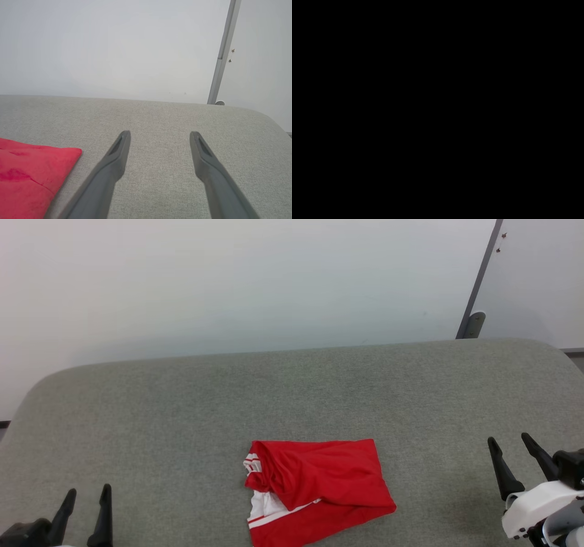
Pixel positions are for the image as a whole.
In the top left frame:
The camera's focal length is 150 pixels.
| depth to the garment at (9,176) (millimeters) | 197 |
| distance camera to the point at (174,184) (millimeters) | 222 |
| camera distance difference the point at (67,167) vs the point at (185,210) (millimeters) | 45 |
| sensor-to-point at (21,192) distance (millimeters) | 182 |
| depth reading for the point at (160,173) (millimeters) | 239 |
